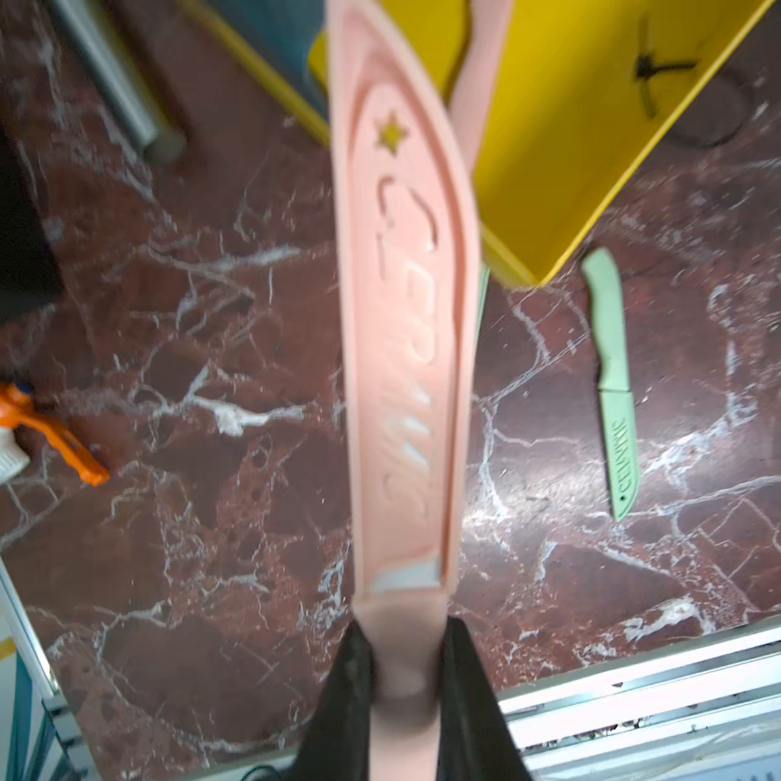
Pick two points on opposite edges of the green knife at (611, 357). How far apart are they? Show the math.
True size ≈ 16.4 cm
Endpoints: (598, 249), (630, 508)
Apparent size = √((630 - 598)² + (508 - 249)²) = 261 px
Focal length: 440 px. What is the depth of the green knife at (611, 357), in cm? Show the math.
Depth = focal length · true size / apparent size = 440 · 16.4 / 261 = 27.6 cm
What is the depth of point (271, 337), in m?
0.309
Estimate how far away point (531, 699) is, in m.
0.331
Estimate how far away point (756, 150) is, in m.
0.269
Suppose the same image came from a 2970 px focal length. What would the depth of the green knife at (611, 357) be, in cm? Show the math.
Depth = focal length · true size / apparent size = 2970 · 16.4 / 261 = 186.6 cm
